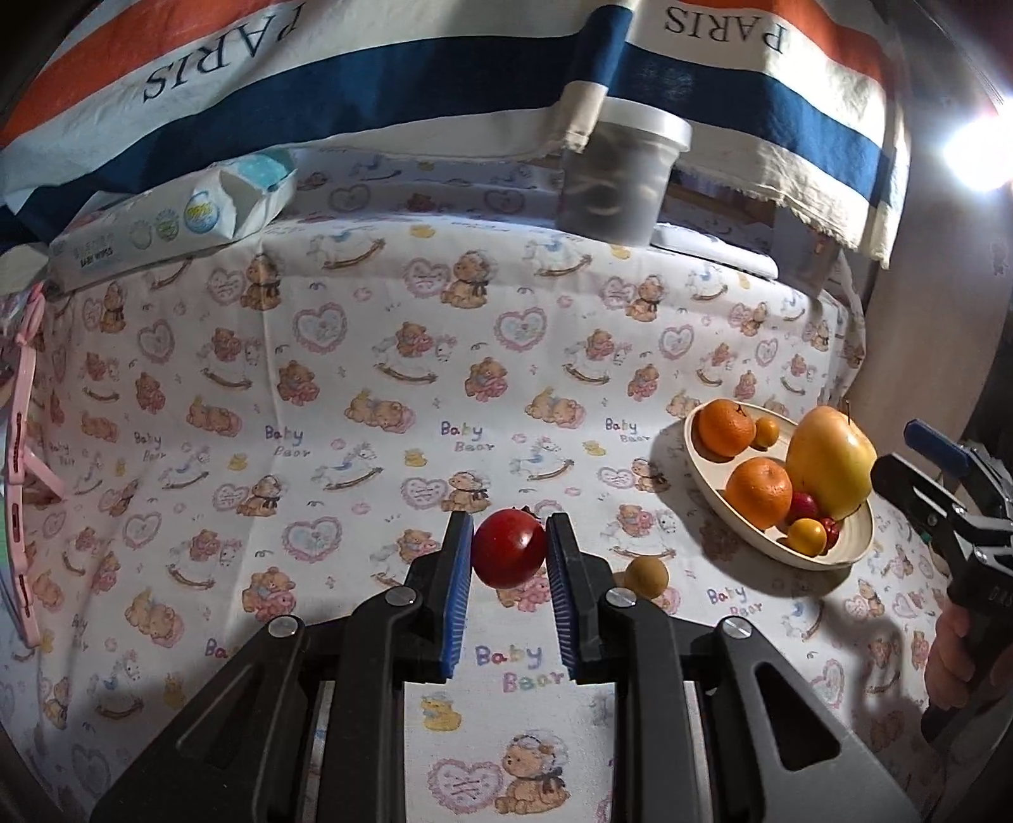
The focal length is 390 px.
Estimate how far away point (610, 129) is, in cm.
19.4
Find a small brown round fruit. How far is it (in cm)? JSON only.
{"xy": [646, 575], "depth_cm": 17.7}
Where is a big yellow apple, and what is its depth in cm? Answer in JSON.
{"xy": [830, 469], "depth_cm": 20.7}
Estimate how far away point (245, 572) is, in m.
0.164
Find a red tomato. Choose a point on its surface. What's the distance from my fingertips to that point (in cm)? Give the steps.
Where the fingertips would meet: pixel (503, 524), depth ≈ 13.1 cm
Red tomato: pixel (508, 548), depth ≈ 11.3 cm
Ahead = object depth - fingertip depth = 11.3 - 13.1 = -1.8 cm
Right of the fingertips ≈ 0.2 cm
Down from the fingertips ≈ 0.3 cm
Straight-line distance = sqrt(ahead^2 + right^2 + down^2) = sqrt((-1.8)^2 + 0.2^2 + 0.3^2) = 1.8 cm
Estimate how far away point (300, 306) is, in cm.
21.2
